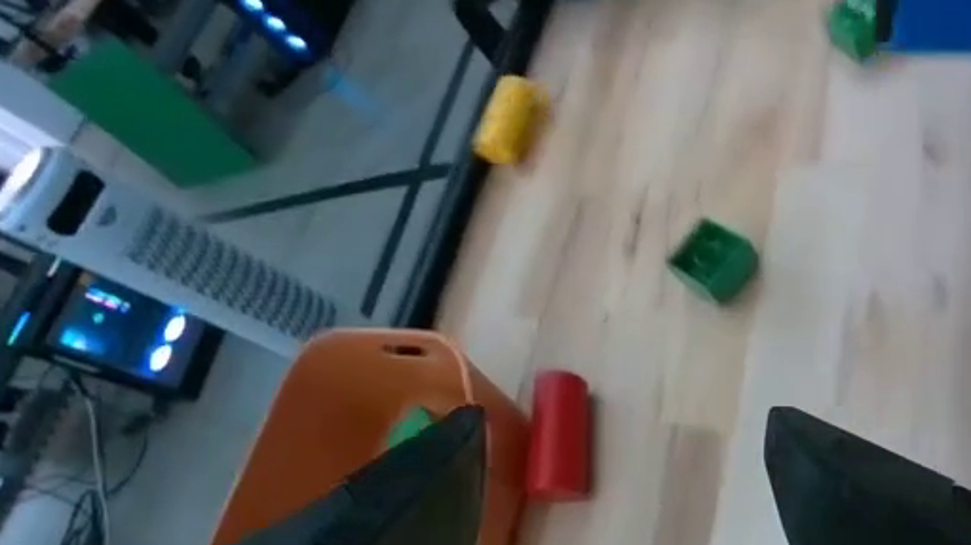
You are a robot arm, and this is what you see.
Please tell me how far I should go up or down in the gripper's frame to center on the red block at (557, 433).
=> Down: 9.7 centimeters.
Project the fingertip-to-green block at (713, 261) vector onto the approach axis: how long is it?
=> ~20.5 centimeters.
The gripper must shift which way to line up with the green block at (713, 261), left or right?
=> Right.
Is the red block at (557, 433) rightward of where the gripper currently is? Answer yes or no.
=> No.
